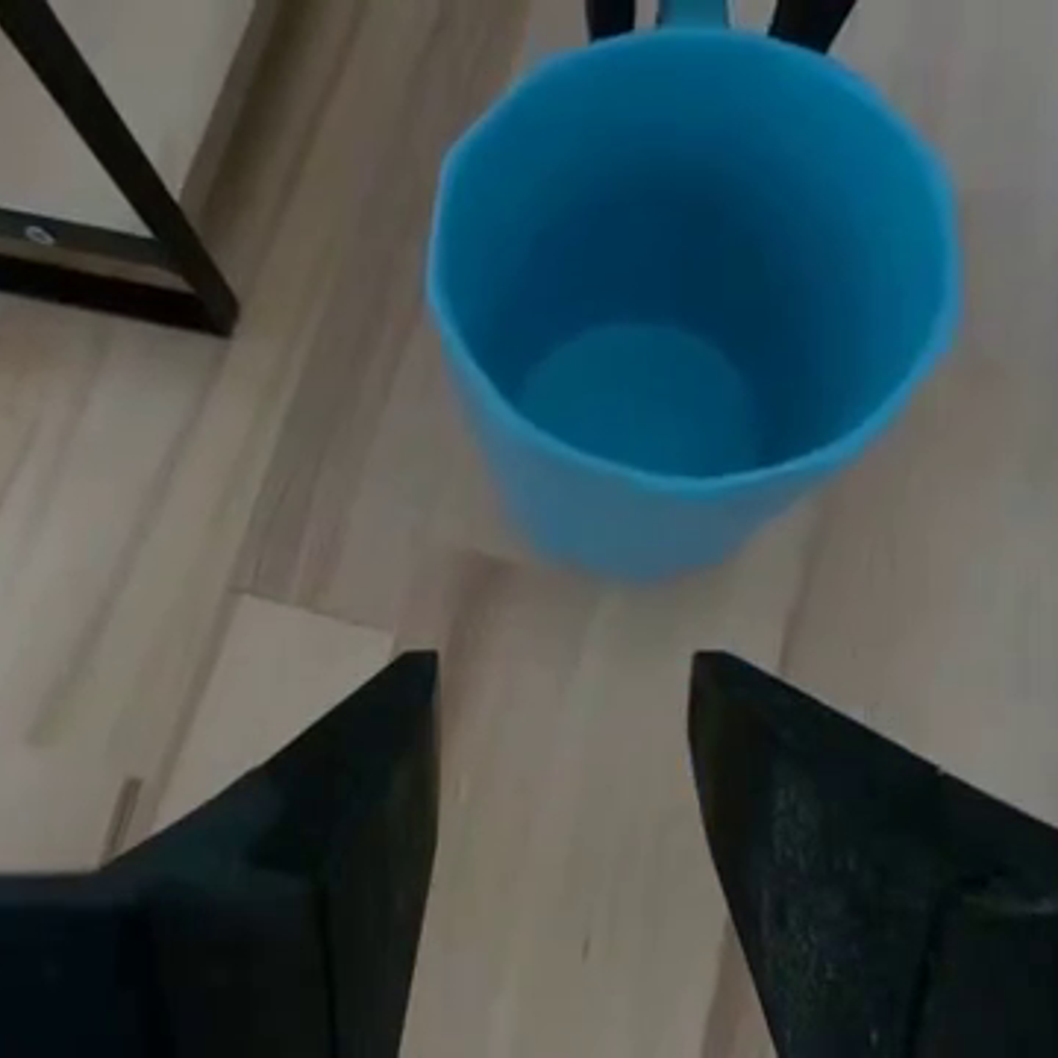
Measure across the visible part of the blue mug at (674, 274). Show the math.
Physical size ≈ 8.8 cm
Opposite edges: (525, 77), (827, 476)
Size in the image = √((827 - 525)² + (476 - 77)²) = 500 px
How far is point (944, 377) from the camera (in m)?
0.254
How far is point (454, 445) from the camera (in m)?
0.255
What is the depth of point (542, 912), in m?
0.223
